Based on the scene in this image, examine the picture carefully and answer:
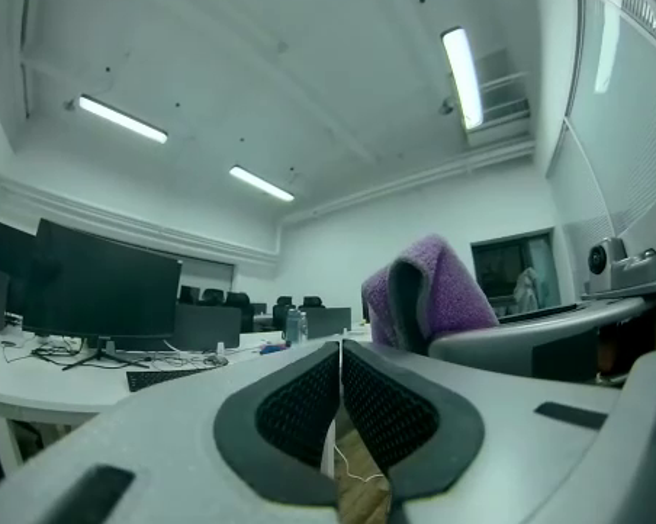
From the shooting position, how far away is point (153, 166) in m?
2.96

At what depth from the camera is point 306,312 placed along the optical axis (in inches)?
65.01

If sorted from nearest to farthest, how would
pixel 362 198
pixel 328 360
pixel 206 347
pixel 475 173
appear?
pixel 328 360 < pixel 206 347 < pixel 475 173 < pixel 362 198

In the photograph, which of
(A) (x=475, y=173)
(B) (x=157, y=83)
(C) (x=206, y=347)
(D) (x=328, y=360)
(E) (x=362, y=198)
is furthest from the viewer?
(E) (x=362, y=198)

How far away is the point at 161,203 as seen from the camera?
10.222 feet

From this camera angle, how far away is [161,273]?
33.61 inches

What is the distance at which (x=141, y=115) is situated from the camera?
2188 mm

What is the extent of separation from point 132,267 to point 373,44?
109.55 inches

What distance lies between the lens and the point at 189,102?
7.190 feet

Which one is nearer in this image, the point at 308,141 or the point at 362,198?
the point at 308,141

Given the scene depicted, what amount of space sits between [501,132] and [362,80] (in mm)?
1949

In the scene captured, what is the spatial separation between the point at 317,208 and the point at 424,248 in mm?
4222

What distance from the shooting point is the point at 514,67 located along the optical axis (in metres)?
1.49

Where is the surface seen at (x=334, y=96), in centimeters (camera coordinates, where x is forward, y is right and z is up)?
(230.7, 7.2, 207.0)

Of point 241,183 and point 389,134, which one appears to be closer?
point 389,134

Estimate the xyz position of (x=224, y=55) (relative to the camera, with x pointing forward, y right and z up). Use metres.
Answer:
(1.679, -1.178, 2.221)

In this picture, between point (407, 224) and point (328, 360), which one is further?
point (407, 224)

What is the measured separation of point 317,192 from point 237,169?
1.85 m

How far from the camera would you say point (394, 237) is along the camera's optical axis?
341.7cm

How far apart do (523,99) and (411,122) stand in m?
1.52

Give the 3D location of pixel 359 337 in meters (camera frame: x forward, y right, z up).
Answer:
(1.845, 0.261, -0.647)

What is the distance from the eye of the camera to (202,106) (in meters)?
2.30

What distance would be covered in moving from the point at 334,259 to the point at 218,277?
2.38 m
